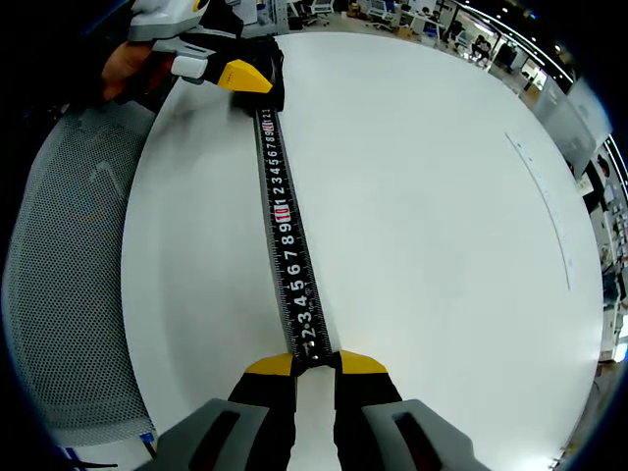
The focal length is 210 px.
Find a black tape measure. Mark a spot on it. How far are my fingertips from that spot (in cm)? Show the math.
Where the fingertips would meet: at (322, 344), depth ≈ 12.5 cm
Black tape measure: at (295, 284), depth ≈ 11.9 cm
Forward = object depth - fingertip depth = 11.9 - 12.5 = -0.6 cm
Right of the fingertips ≈ -1.6 cm
Down from the fingertips ≈ -4.2 cm
Straight-line distance = √(forward² + right² + down²) = √((-0.6)² + (-1.6)² + (-4.2)²) = 4.5 cm
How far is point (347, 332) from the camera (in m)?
0.132
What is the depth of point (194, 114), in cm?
19.6
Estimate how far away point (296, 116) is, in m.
0.187
